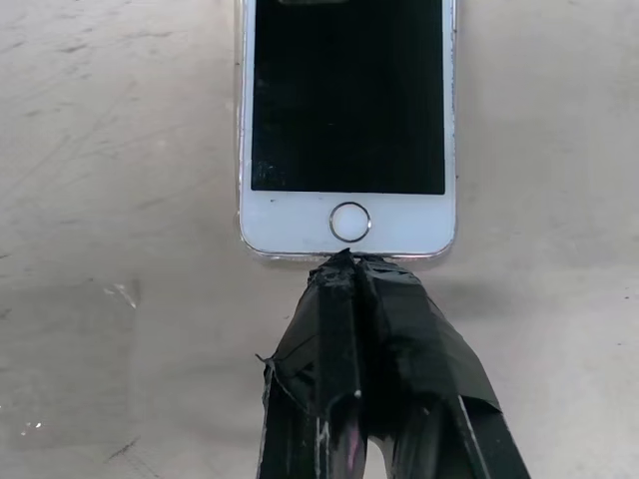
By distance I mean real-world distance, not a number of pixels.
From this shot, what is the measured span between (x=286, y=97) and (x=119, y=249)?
6.1 cm

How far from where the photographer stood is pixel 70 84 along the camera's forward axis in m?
0.107

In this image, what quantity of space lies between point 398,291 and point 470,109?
6.8cm

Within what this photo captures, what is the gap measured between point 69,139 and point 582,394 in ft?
0.547

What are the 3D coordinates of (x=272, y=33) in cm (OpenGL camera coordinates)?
(-1.1, 5.5, -10.4)

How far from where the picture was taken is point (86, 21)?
0.106m

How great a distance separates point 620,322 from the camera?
120 millimetres

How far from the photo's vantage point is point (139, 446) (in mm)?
109

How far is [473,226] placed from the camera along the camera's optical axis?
0.376 ft

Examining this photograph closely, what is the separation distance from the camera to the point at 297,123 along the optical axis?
105 mm

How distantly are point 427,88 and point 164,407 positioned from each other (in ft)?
0.377

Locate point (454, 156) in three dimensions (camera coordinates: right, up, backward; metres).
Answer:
(0.040, 0.024, -0.113)

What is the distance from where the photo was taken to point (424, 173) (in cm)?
10.9

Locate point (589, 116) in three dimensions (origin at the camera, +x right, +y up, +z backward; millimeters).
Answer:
(83, 37, -119)

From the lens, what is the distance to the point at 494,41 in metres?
0.114

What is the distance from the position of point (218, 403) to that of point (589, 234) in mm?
120

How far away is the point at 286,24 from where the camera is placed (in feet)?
0.341
